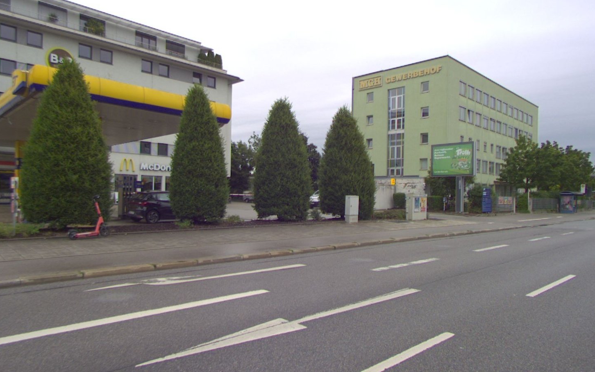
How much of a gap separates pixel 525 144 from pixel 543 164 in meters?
3.16

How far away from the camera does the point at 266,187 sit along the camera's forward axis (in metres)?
19.0

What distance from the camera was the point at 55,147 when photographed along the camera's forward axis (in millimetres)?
11749

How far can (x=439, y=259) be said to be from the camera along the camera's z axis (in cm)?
1076

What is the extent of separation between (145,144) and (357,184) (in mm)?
29013

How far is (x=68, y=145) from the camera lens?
11882mm

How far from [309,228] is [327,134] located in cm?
817

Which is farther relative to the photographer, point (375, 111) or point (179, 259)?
point (375, 111)

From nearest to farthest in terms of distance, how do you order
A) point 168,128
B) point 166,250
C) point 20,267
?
1. point 20,267
2. point 166,250
3. point 168,128

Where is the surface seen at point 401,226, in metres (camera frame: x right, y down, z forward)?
(5.14, 1.94, 20.53)

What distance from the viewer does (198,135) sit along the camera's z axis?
1572 cm

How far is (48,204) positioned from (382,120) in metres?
52.5

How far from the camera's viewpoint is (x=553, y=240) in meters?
16.3

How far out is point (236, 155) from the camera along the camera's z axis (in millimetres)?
58300

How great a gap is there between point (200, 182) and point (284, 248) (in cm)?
532

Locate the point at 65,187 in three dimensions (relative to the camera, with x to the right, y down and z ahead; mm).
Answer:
(-6933, 31, 11735)

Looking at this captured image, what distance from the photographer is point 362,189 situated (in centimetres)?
2243

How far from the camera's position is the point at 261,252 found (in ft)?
34.9

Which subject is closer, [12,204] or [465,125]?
[12,204]

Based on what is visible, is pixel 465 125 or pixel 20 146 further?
pixel 465 125

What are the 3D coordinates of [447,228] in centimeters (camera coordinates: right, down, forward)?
(757, 208, 2108)

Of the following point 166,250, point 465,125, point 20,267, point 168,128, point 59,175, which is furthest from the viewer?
point 465,125

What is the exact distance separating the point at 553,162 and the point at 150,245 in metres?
47.0
